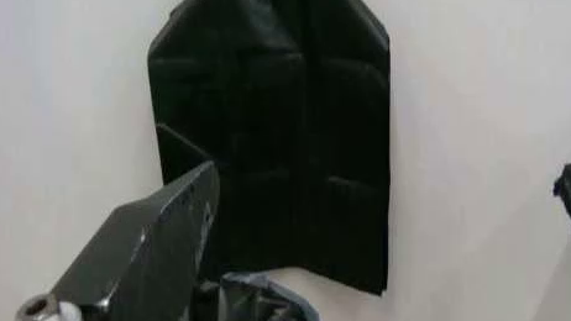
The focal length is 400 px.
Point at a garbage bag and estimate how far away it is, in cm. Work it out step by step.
Position in the image: (270, 59)
Edges: (149, 79), (389, 82)
Size in the image = √((389 − 149)² + (82 − 79)²) = 240 px
Physical size ≈ 29.5 cm
Distance from the camera = focal length × physical size / size in the image = 400 × 29.5 / 240 = 49.2 cm
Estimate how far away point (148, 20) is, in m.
0.524
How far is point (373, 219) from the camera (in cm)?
52.3
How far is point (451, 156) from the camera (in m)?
0.546
